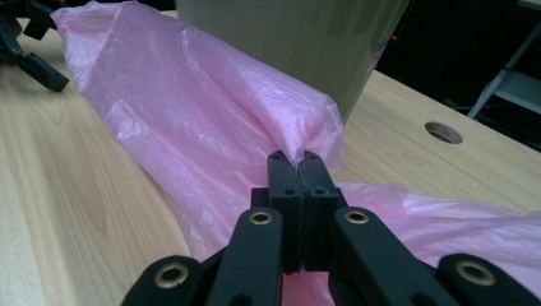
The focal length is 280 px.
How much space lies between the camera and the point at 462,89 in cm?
175.4

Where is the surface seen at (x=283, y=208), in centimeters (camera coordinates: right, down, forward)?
(0.4, 1.6, 7.9)

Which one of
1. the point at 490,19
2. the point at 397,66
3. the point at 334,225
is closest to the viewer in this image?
the point at 334,225

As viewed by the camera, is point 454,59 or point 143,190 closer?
point 143,190

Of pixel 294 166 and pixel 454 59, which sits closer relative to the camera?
pixel 294 166

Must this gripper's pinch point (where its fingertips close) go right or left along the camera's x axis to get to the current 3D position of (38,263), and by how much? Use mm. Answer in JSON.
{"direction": "left", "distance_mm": 153}

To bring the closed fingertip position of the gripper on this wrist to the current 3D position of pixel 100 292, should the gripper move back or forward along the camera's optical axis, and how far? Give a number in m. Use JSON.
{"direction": "forward", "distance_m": 0.053}

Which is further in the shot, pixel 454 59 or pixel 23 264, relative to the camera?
pixel 454 59

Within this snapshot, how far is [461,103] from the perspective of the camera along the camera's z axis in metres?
1.78

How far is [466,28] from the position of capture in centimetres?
136.4

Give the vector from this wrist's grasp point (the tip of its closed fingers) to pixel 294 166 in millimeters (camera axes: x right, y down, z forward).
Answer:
(0, -4, -13)

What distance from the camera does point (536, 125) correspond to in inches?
64.06

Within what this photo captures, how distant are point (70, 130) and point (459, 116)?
503 mm

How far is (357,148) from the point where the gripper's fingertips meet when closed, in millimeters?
222

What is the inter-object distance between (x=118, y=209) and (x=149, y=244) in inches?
1.62

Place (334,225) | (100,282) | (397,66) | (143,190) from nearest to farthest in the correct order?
(334,225)
(100,282)
(143,190)
(397,66)

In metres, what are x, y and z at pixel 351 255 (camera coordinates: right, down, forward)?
(0.018, 0.022, 0.060)

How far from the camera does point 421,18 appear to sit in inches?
65.14

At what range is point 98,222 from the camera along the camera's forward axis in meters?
0.20

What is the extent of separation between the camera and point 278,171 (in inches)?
3.69

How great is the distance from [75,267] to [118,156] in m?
0.10

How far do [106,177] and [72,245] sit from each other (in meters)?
0.06

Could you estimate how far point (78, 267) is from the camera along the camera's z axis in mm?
174

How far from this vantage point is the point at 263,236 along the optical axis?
63 mm

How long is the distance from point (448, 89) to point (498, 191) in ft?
5.66

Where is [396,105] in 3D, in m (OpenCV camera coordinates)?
(0.188, -0.073, 0.410)

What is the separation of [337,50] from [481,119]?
2.06 m
